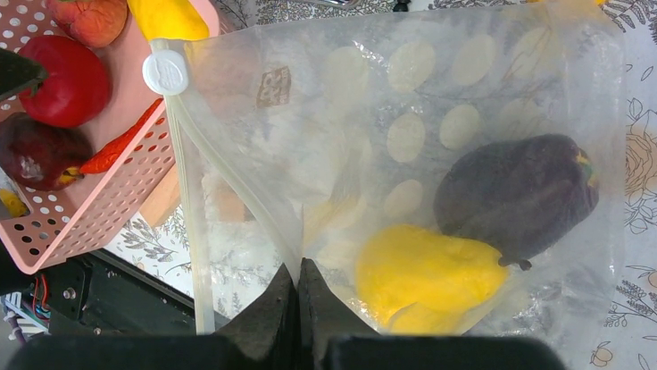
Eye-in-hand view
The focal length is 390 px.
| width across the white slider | 1.6 centimeters |
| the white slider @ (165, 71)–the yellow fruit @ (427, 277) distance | 16.3 centimeters |
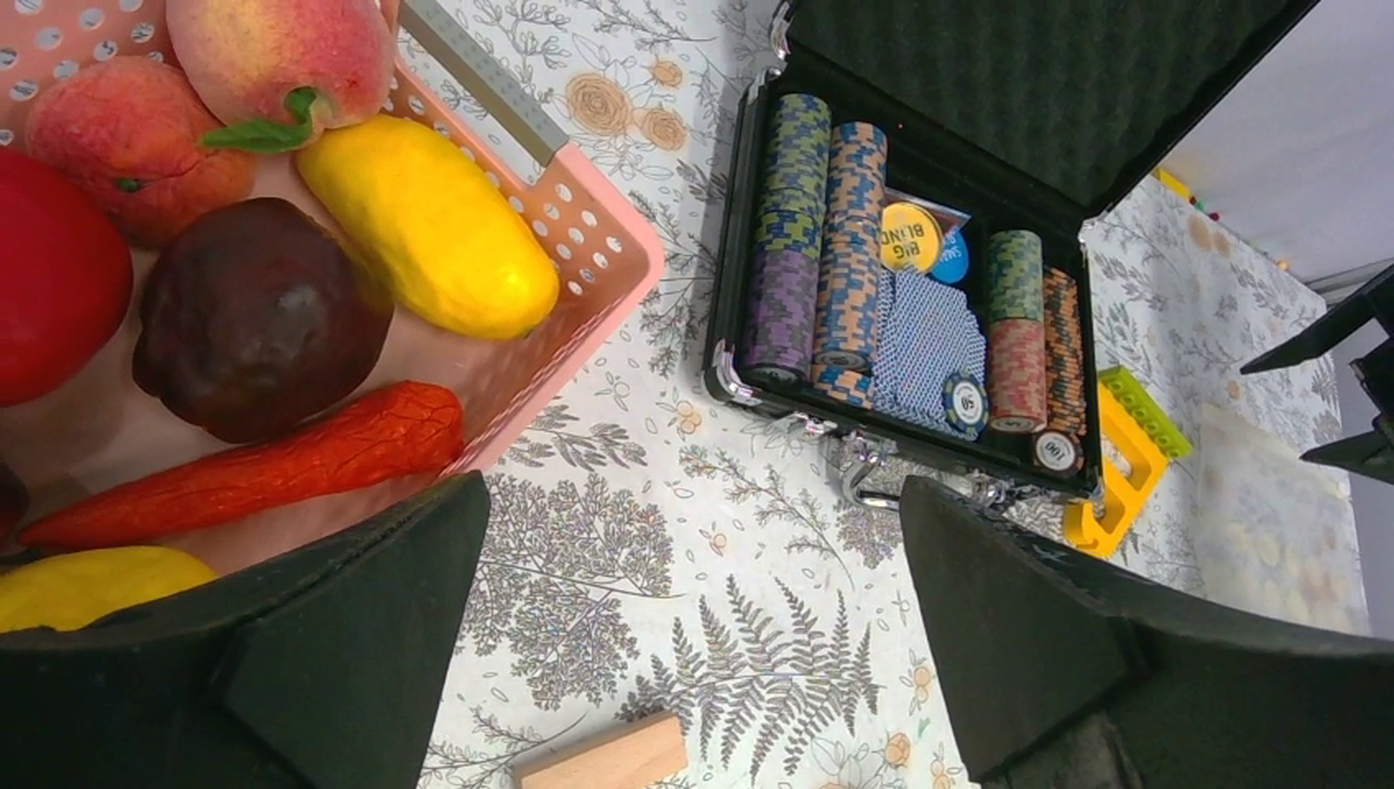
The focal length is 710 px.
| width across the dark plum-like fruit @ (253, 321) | 7.7 centimeters |
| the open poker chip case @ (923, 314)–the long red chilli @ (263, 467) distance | 36.1 centimeters |
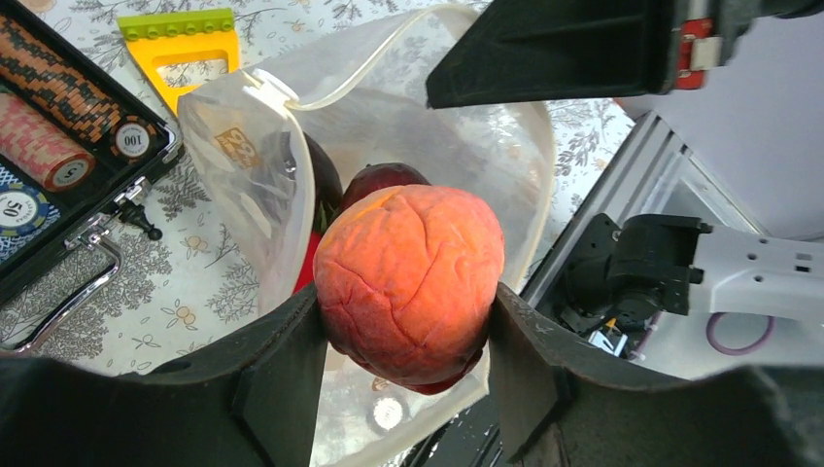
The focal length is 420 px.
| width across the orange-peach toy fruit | 5.2 centimeters |
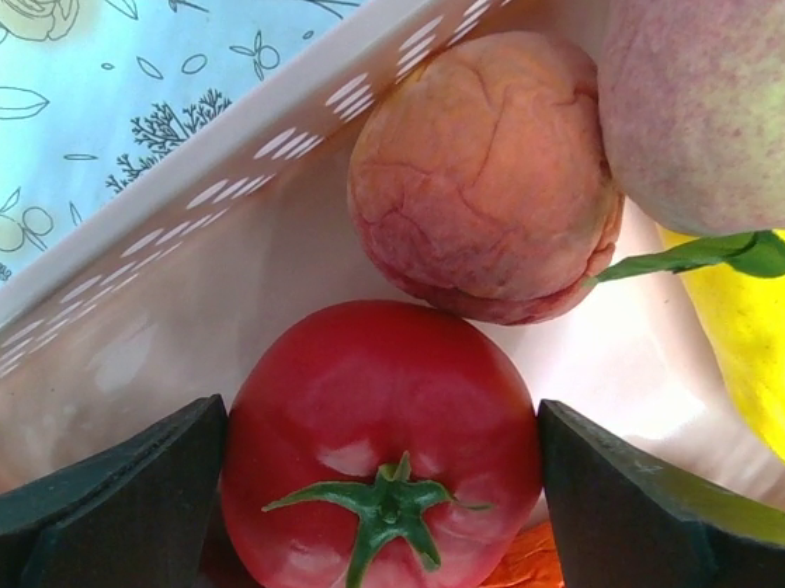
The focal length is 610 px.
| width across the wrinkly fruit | 5.1 centimeters |
